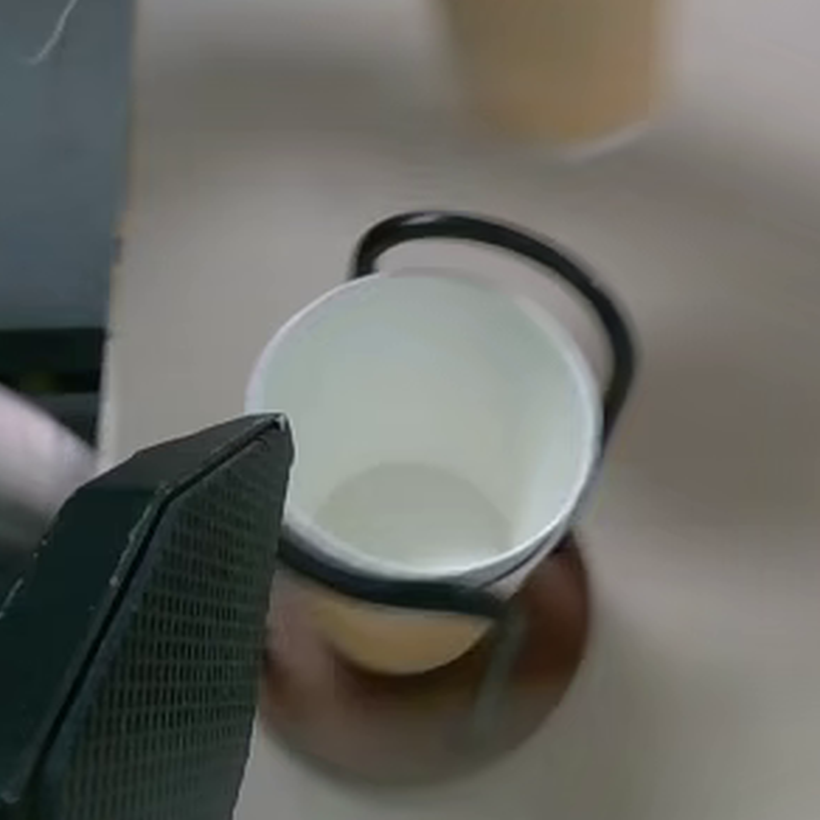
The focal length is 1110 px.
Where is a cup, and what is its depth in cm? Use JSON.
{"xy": [450, 414], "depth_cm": 27.4}
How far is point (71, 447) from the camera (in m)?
0.555
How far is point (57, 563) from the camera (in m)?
0.071
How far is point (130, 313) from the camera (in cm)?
36.7
